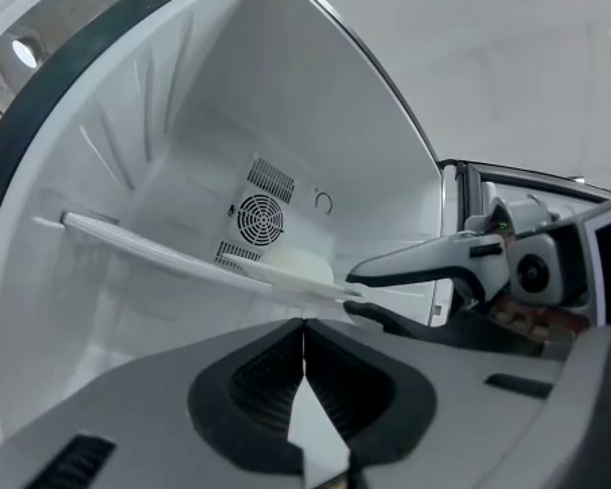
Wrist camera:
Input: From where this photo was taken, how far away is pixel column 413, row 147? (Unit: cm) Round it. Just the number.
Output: 25
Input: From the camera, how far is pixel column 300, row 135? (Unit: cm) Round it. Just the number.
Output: 28
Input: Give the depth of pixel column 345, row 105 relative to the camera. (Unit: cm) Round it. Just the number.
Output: 22
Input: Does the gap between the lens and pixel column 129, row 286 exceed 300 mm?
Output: nope
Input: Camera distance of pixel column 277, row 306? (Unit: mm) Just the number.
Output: 343
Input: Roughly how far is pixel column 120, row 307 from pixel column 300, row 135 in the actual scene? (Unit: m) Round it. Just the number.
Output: 0.35
